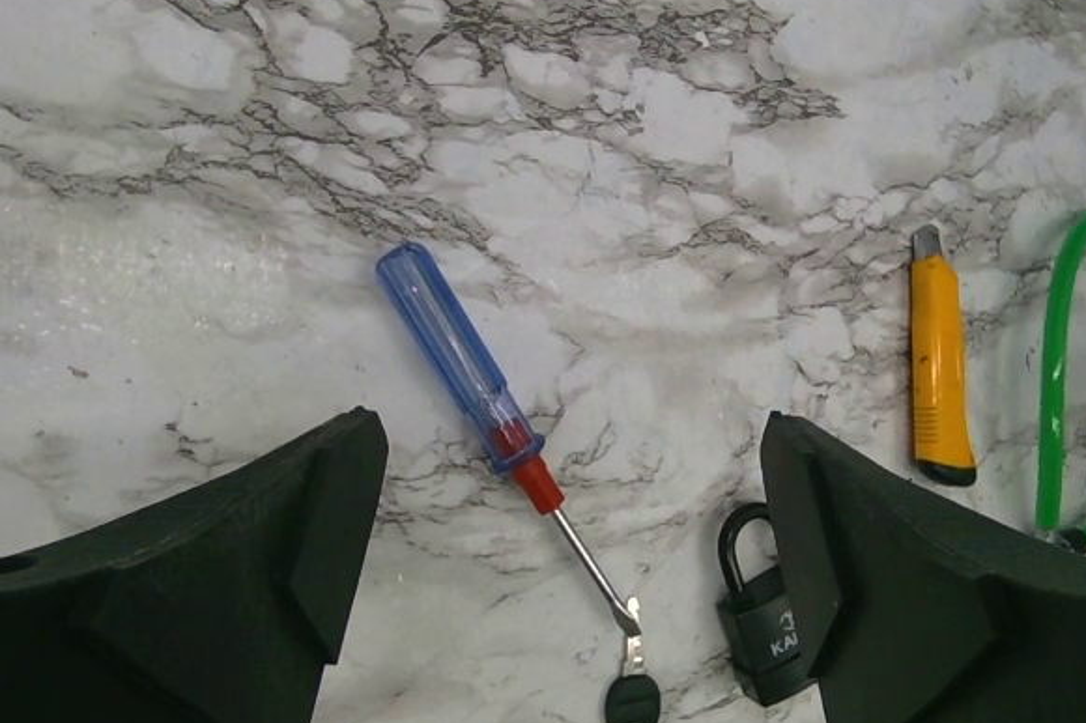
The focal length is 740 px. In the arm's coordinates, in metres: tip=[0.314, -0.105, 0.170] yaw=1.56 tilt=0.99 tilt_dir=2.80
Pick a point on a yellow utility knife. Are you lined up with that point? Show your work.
Yellow utility knife: at (944, 456)
Where the gripper would land if lowered vertically: (413, 399)
Error right in the picture: about 0.273 m
Error up in the picture: about -0.034 m
Picture right, in the arm's axes = (cos(yaw), sin(yaw)) = (cos(1.56), sin(1.56)) = (0.011, 1.000)
Picture up, in the arm's axes = (-sin(yaw), cos(yaw)) = (-1.000, 0.011)
Move = error right * picture right + error up * picture up = 0.273 * (0.011, 1.000) + (-0.034) * (-1.000, 0.011) = (0.037, 0.273) m
New position = tip + move = (0.314, -0.105) + (0.037, 0.273) = (0.351, 0.168) m
Distance to move = sqrt(0.037^2 + 0.273^2) = 0.275 m
Lined up (within 0.02 m)? 0.275 >= 0.02, so no
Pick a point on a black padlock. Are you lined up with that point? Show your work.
Black padlock: at (754, 611)
Where the gripper would land if lowered vertically: (413, 399)
Error right in the picture: about 0.151 m
Error up in the picture: about -0.098 m
Picture right, in the arm's axes = (cos(yaw), sin(yaw)) = (cos(1.56), sin(1.56)) = (0.011, 1.000)
Picture up, in the arm's axes = (-sin(yaw), cos(yaw)) = (-1.000, 0.011)
Move = error right * picture right + error up * picture up = 0.151 * (0.011, 1.000) + (-0.098) * (-1.000, 0.011) = (0.100, 0.150) m
New position = tip + move = (0.314, -0.105) + (0.100, 0.150) = (0.414, 0.045) m
Distance to move = sqrt(0.100^2 + 0.150^2) = 0.180 m
Lined up (within 0.02 m)? 0.180 >= 0.02, so no
